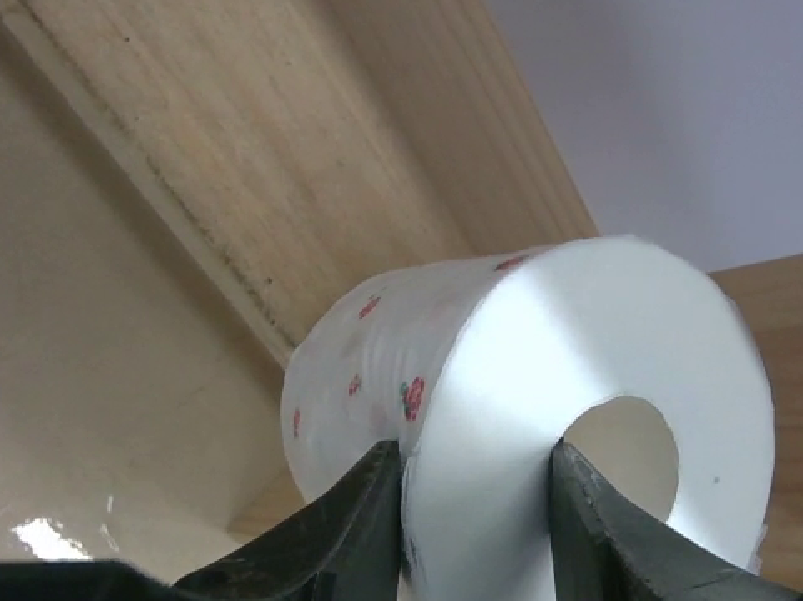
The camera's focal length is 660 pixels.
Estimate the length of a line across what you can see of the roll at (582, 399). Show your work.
Actual size ≈ 9.0 cm
Opposite edges: (402, 550), (718, 287)
Size in pixels = √((718 − 402)² + (550 − 287)²) = 411 px
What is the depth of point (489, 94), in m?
0.31
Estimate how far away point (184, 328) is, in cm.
41.0
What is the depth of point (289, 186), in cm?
22.9
